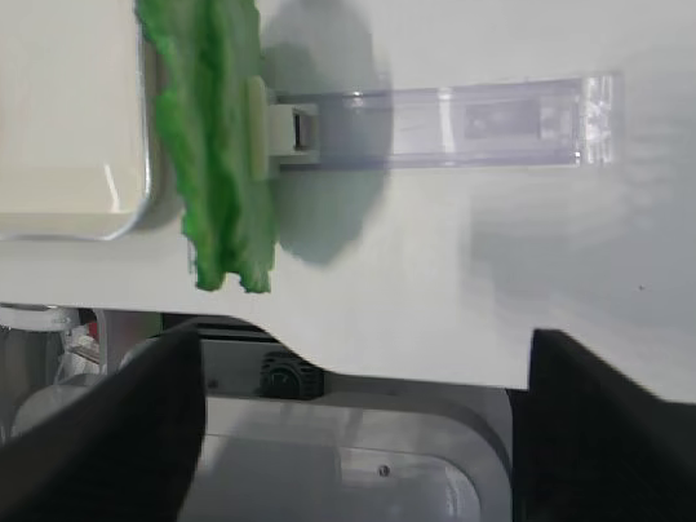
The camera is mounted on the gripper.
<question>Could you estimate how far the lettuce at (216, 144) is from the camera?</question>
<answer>18.9cm from the camera.</answer>
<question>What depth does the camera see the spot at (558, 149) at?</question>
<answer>25.8cm or so.</answer>
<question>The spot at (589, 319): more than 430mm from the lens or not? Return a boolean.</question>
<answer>False</answer>
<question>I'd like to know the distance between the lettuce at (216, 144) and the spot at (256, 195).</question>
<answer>Roughly 4.5cm.</answer>
